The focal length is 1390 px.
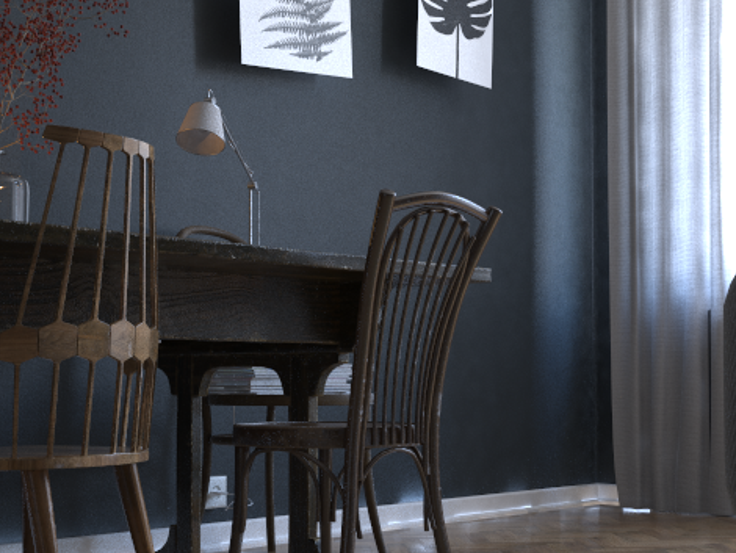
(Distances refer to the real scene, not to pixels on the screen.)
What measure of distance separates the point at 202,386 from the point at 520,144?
2.26 meters

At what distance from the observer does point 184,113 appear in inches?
158

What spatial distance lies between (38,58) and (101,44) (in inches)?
8.2

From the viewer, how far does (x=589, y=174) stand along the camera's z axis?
5527 mm

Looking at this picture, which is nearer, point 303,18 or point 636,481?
point 303,18

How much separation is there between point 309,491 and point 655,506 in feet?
7.79

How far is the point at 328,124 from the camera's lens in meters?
4.44

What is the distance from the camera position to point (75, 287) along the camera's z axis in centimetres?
250

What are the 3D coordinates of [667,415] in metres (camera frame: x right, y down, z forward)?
(1.11, 0.52, 5.07)

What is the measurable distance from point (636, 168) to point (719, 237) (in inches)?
18.1

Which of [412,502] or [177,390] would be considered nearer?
[177,390]

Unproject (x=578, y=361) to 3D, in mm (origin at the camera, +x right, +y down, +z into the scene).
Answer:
(828, 332, 5407)

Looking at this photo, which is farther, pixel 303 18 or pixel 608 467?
pixel 608 467

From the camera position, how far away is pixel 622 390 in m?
5.17

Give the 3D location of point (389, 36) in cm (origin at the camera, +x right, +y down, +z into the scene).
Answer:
(7, -80, 468)

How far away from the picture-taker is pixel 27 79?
3.63 meters

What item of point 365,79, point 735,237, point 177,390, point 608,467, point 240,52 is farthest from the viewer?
point 608,467

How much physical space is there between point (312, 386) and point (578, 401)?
8.38ft

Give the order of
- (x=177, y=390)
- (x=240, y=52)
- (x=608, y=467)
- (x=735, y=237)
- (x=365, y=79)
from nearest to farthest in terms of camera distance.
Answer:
1. (x=177, y=390)
2. (x=240, y=52)
3. (x=365, y=79)
4. (x=735, y=237)
5. (x=608, y=467)

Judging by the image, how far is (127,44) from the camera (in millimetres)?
3874

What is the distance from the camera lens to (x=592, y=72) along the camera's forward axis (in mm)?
5571

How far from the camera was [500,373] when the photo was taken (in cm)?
503

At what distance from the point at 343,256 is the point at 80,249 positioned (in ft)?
1.84
